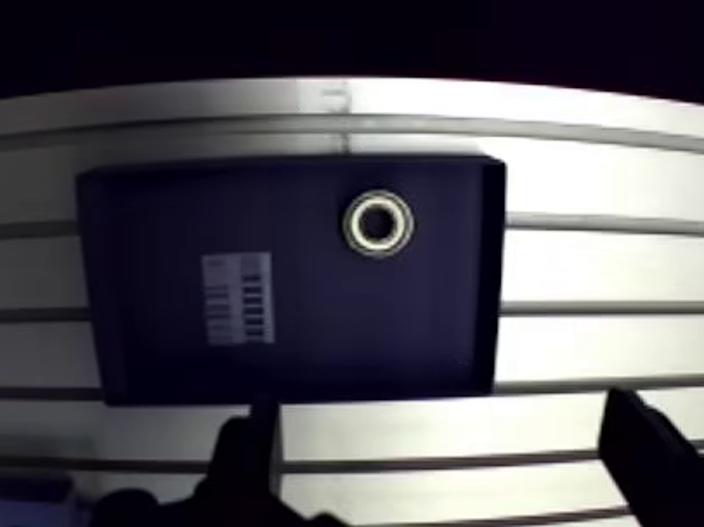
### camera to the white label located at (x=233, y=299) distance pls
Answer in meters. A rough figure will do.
0.35 m.

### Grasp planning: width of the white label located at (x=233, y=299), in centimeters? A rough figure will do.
4 cm.

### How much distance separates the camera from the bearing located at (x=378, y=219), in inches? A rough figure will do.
13 in.

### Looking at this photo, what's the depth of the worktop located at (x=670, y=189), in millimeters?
341 mm.

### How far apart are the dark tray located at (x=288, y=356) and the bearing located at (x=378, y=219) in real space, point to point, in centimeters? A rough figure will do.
9 cm.

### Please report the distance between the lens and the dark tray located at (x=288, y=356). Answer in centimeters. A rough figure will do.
36 cm.

